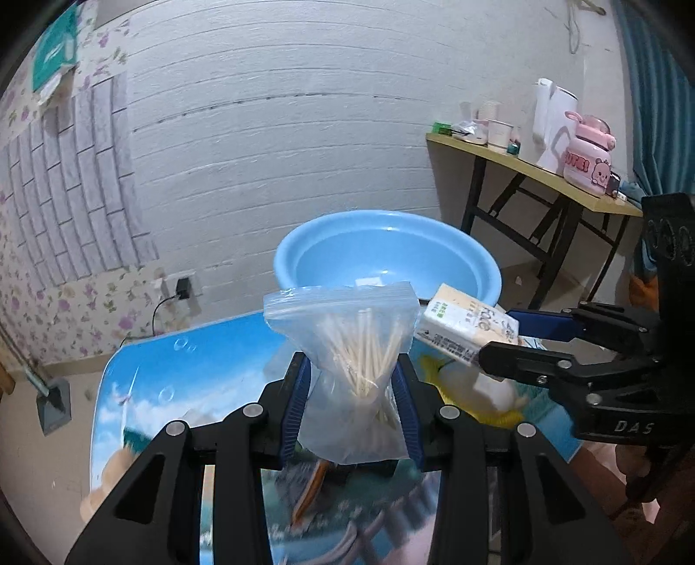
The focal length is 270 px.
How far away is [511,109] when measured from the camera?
73.3 cm

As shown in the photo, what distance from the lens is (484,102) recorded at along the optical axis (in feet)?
2.111

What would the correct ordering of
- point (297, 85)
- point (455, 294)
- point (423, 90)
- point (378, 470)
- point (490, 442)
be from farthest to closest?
point (423, 90) > point (297, 85) > point (378, 470) > point (455, 294) > point (490, 442)

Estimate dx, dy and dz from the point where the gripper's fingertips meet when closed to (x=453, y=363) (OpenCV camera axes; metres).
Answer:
(0.091, 0.027, 0.083)

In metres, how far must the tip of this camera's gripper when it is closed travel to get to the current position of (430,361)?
0.128

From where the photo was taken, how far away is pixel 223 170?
23.41 inches

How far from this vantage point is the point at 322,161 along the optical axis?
26.76 inches

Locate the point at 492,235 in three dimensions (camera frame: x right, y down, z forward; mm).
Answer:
(691, -268, 1126)

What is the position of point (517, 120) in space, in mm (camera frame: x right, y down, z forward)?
(704, -714, 773)

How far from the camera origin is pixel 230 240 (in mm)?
723

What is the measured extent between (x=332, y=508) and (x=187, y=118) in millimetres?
783

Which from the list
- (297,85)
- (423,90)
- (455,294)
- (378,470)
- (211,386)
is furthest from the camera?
(423,90)

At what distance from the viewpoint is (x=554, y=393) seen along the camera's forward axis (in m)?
0.086

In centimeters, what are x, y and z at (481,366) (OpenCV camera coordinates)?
(6.8, 3.8, 12.0)

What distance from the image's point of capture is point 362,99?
0.598 metres

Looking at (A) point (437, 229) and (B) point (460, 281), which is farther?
(A) point (437, 229)

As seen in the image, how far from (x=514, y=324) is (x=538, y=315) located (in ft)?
0.075

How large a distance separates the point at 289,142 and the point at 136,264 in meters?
0.591

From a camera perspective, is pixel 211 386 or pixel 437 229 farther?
pixel 437 229

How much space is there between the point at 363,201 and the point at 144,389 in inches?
29.64

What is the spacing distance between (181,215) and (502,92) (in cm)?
119.2

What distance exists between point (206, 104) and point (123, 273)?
22.35 inches

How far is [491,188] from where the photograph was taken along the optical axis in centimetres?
79.8

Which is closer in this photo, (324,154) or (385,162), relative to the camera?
(324,154)

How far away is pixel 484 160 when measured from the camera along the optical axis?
2.314ft

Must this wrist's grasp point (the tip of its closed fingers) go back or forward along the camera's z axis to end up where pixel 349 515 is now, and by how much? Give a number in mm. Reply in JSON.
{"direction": "forward", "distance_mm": 22}

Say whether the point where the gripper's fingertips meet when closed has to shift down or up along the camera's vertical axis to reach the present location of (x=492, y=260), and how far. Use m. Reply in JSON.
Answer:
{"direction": "up", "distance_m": 0.071}
